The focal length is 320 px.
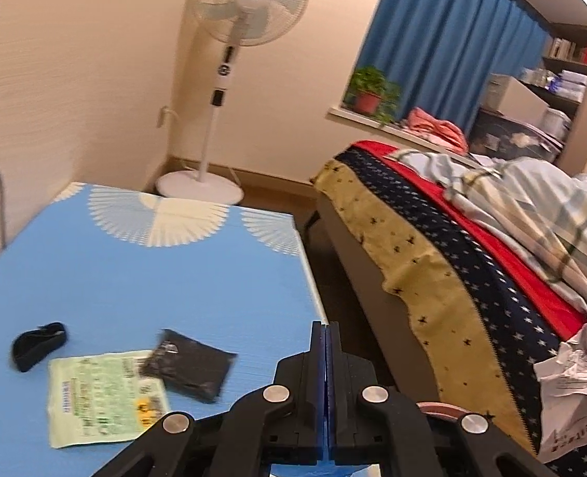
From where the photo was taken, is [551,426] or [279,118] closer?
[551,426]

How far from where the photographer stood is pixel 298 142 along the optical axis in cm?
157.9

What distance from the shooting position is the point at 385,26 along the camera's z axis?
1812 mm

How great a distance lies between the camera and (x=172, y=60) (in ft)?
3.357

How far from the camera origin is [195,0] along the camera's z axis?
89.0cm

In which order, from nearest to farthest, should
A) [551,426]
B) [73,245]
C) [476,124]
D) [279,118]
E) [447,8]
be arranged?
[551,426], [73,245], [279,118], [447,8], [476,124]

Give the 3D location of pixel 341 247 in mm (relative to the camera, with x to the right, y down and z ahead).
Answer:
(149, 29, 982)

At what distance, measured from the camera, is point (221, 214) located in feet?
1.848

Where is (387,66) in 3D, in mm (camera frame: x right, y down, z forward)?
(634, -1230, 1969)

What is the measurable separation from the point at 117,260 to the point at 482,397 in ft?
1.819

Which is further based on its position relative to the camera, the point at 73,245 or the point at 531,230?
the point at 531,230

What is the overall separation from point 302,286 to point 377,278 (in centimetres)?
34.6

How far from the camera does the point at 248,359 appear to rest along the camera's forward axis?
1.049ft

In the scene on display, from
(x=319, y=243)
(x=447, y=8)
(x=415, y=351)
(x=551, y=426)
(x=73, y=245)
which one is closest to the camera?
(x=551, y=426)

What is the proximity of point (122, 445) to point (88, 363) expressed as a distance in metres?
0.092

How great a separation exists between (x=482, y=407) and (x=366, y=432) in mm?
436

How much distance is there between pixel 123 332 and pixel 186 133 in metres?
1.352

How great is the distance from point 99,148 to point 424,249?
0.752 meters

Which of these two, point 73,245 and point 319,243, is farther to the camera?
point 319,243

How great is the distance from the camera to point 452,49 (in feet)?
6.228

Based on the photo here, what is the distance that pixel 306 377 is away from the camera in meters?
0.087

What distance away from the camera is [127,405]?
0.229 metres

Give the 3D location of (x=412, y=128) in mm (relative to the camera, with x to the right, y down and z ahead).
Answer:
(706, -673, 1767)
